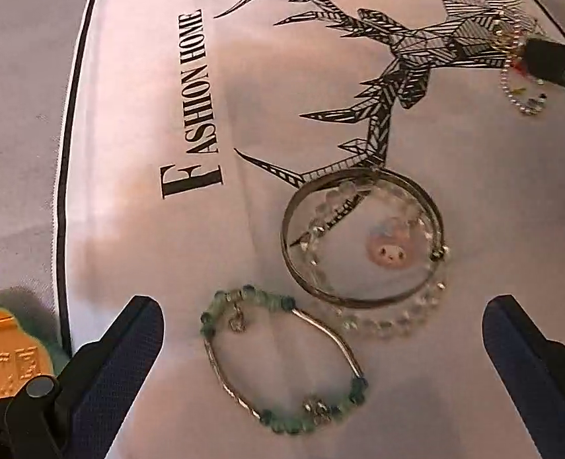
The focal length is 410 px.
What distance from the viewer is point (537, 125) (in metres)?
0.181

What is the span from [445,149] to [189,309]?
5.25 inches

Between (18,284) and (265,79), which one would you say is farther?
(265,79)

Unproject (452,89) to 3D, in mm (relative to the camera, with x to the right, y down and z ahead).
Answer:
(89, -72, 191)

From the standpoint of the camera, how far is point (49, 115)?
0.197 m

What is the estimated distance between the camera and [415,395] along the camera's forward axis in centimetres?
13.9

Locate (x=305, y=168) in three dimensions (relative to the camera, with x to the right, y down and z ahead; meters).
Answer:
(0.010, -0.027, 0.177)

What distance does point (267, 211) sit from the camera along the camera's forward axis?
17.0 centimetres

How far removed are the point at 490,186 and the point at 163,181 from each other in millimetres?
149

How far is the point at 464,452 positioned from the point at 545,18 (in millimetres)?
276

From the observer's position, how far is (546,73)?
148 millimetres

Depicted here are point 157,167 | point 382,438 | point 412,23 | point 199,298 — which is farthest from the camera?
point 412,23

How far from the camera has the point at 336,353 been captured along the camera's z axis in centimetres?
14.7

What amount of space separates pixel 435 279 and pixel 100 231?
5.67 inches

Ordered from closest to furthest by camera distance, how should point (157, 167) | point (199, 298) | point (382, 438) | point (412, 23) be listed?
point (382, 438) < point (199, 298) < point (157, 167) < point (412, 23)

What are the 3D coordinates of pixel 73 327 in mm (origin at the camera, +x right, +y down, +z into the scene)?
(-89, 43, 154)

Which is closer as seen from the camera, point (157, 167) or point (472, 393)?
point (472, 393)

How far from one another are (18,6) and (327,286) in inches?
12.60

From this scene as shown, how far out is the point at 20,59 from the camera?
21.8 centimetres

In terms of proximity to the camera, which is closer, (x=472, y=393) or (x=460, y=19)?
(x=472, y=393)

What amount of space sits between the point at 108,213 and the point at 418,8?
213 millimetres

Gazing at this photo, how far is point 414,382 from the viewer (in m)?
0.141

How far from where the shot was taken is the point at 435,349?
14.5cm
